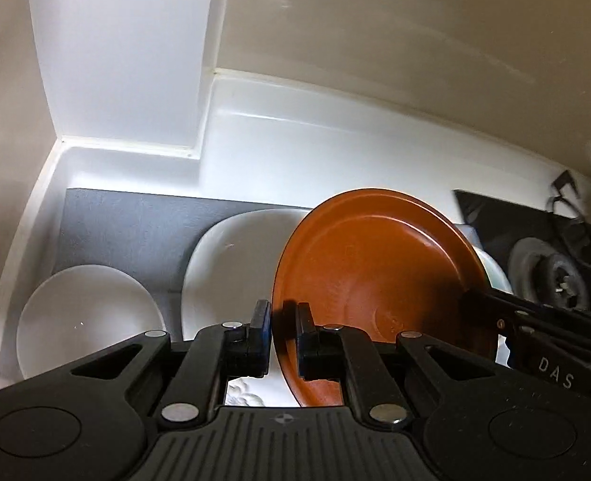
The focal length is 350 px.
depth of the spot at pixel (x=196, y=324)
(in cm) Approx. 26.2 centimetres
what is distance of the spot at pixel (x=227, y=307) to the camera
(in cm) Approx. 28.2 centimetres
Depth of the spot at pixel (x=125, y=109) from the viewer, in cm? Approx. 27.2 centimetres
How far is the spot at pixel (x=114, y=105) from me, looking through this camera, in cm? Approx. 26.6 centimetres
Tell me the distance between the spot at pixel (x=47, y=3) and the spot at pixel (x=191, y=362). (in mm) Approx. 269 millimetres
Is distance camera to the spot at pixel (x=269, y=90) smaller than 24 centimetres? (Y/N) N
